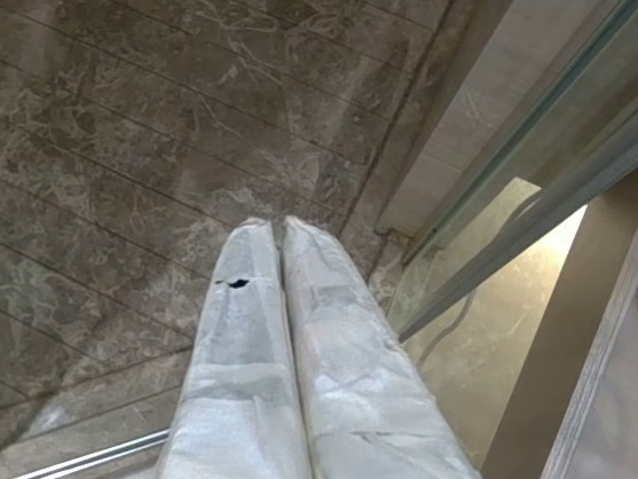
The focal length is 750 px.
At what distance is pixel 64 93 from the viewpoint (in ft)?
3.37

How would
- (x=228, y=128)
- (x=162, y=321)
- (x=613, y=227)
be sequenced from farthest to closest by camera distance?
(x=228, y=128) → (x=162, y=321) → (x=613, y=227)

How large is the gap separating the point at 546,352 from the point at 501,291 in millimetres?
346

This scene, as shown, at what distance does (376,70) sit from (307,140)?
0.15 meters

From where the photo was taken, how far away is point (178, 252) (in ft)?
3.20

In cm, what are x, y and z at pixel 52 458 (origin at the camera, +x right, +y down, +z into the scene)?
(-32.5, 26.8, 86.0)

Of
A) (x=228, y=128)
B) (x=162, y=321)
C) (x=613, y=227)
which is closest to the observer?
(x=613, y=227)

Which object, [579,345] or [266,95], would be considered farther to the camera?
[266,95]

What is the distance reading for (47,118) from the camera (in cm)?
101.2

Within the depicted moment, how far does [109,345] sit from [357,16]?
0.60 meters

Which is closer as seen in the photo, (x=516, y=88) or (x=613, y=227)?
(x=516, y=88)

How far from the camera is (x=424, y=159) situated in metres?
0.81

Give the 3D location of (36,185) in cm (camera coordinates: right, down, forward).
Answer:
(-38.6, -7.4, 98.0)

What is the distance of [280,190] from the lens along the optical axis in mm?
1026

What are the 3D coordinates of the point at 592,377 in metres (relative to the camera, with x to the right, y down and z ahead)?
(0.213, 0.111, 0.620)

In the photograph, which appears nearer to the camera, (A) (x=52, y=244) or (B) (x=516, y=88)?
(B) (x=516, y=88)

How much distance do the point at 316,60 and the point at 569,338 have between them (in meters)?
0.59

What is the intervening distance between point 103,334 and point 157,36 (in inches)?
17.44

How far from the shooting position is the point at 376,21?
1.13 meters

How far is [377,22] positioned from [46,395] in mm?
705

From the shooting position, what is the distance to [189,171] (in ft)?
3.33

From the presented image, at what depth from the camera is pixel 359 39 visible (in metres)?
1.12

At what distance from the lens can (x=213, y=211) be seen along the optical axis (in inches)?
39.47
